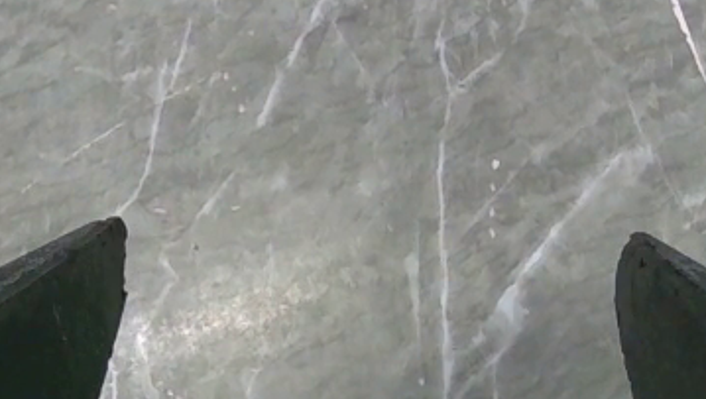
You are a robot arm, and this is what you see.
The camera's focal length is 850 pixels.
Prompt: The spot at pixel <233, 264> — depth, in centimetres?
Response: 35.9 cm

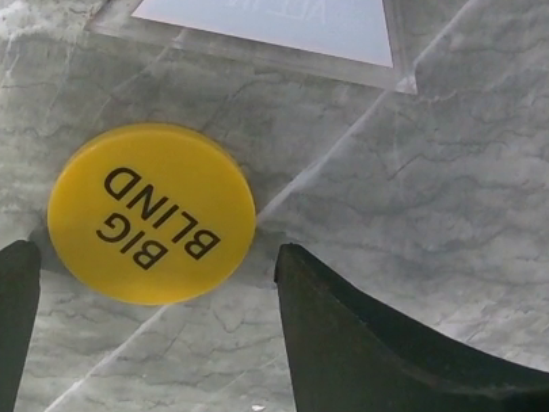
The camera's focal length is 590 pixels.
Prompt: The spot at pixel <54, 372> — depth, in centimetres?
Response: 16.8 cm

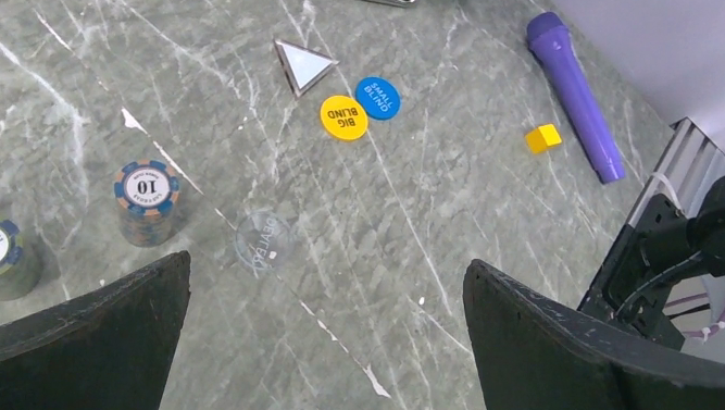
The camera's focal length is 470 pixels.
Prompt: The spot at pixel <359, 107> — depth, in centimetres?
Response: 48.0 cm

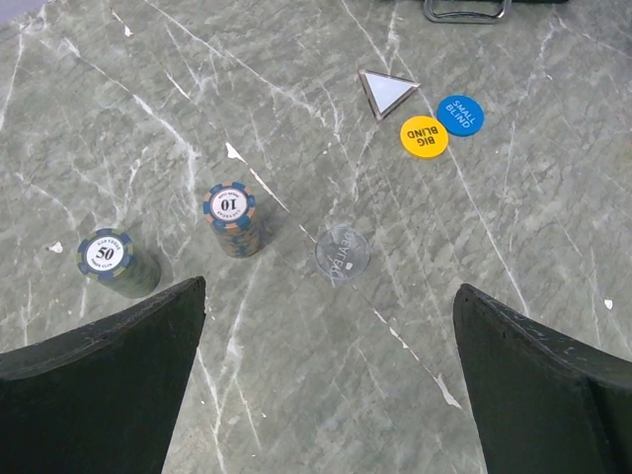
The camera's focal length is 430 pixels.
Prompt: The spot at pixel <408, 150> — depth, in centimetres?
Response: 42.9 cm

